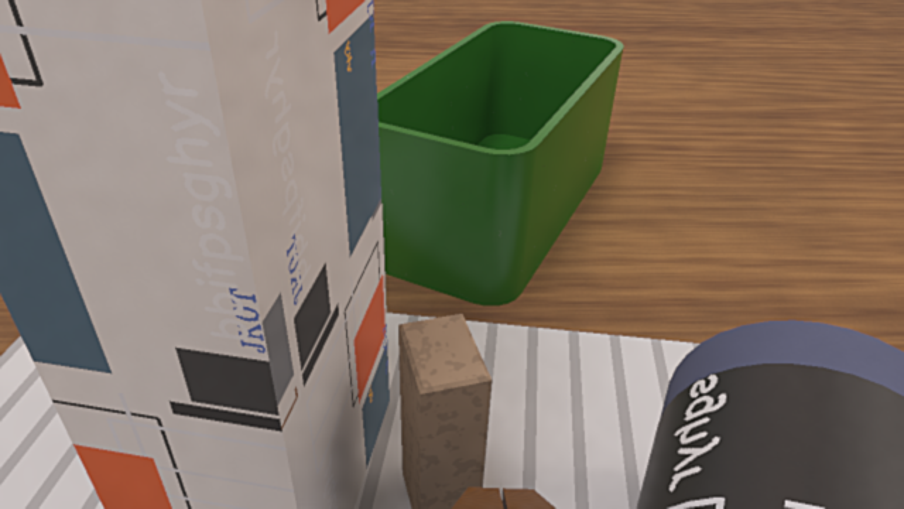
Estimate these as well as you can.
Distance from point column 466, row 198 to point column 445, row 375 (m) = 0.094 m
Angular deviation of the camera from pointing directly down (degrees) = 54°
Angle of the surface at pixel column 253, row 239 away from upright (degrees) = 1°
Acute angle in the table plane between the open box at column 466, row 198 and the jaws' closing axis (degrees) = 66°
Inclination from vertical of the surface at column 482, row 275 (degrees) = 0°
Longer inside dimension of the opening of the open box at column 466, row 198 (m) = 0.132 m
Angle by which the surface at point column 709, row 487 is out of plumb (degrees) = 46°
